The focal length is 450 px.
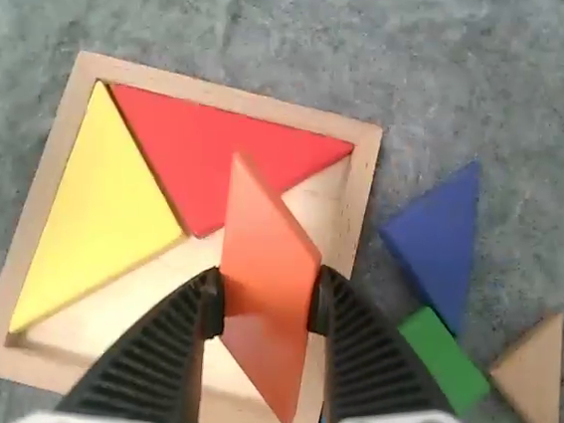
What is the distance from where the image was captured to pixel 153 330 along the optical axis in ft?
0.32

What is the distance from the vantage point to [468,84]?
0.18 metres

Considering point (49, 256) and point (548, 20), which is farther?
point (548, 20)

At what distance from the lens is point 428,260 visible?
163mm

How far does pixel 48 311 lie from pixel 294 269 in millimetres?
100

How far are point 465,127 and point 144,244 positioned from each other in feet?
0.44

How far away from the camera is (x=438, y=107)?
0.18 metres

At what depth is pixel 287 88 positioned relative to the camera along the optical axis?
0.18 meters

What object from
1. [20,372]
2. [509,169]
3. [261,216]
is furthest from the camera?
[509,169]

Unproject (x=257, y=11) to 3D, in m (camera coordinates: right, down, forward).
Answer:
(-0.010, -0.084, 0.189)

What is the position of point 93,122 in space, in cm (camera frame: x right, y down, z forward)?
(-7.2, -3.4, 17.2)

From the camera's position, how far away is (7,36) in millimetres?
187

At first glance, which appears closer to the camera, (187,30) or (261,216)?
(261,216)

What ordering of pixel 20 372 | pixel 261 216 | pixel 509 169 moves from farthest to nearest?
1. pixel 509 169
2. pixel 20 372
3. pixel 261 216

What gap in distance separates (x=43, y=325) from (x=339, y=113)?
13.8 cm

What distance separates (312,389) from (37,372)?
0.10m

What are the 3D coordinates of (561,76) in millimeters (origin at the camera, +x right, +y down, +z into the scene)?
(116, -56, 185)

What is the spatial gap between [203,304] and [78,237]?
0.08 metres

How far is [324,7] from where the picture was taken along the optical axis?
0.19 m

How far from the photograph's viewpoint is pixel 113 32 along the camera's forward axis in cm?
18.8

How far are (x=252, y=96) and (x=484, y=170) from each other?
0.10 metres

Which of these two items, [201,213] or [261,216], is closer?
[261,216]

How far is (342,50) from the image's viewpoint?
0.19 meters
